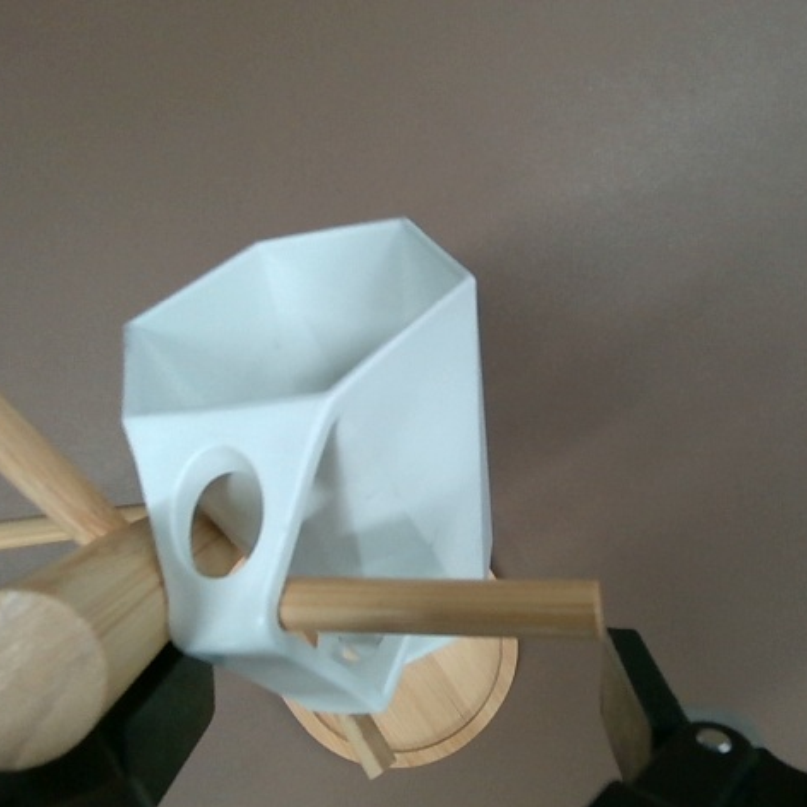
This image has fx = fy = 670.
| the white faceted cup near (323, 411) alignment move from the tool axis | 1.4 centimetres to the left; 6.6 centimetres up. |
